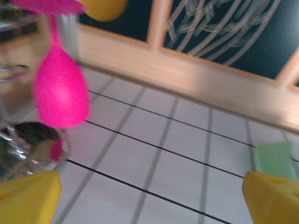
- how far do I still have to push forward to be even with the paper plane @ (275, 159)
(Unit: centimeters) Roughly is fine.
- 24 centimeters
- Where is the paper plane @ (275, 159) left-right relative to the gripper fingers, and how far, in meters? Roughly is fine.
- 0.27 meters right
